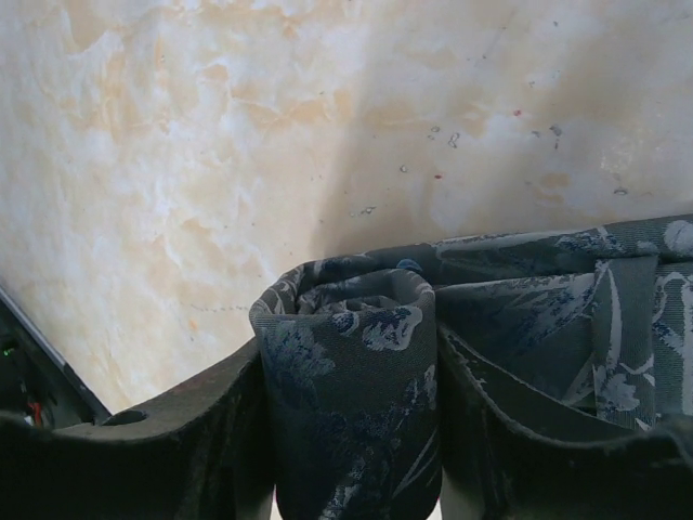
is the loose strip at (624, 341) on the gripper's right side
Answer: Yep
